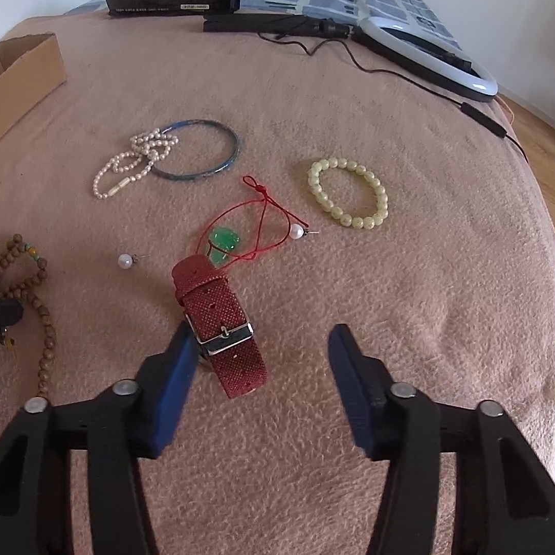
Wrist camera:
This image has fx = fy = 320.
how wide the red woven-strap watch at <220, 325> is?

1.9 cm

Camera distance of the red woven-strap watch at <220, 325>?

10.9 cm

